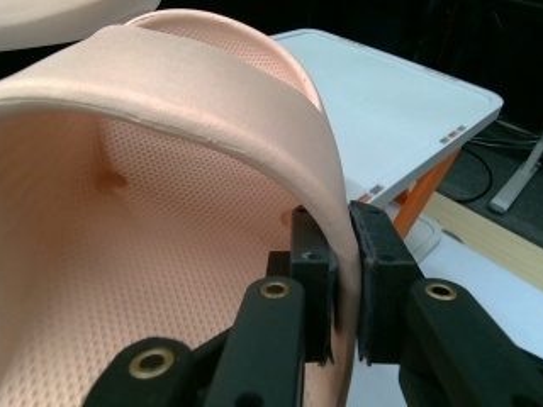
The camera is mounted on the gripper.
### How far is the thin strap wall at (313, 144) from me, looking through this camera? Measure in centimeters. Answer in JSON.
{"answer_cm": 8.3}

### How far is the spot at (331, 77) from me, looking through this camera? Measure in centimeters. Answer in JSON.
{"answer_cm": 33.0}

### How far is the spot at (406, 36) from me, looking through this camera? Measure in centimeters. Answer in JSON.
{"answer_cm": 157.6}

### How far is the spot at (275, 150) from me, looking through this camera? Measure in centimeters. Answer in JSON.
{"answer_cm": 7.1}

### How far is the spot at (520, 92) from me, looking through this camera? Measure in centimeters. Answer in JSON.
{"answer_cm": 185.4}

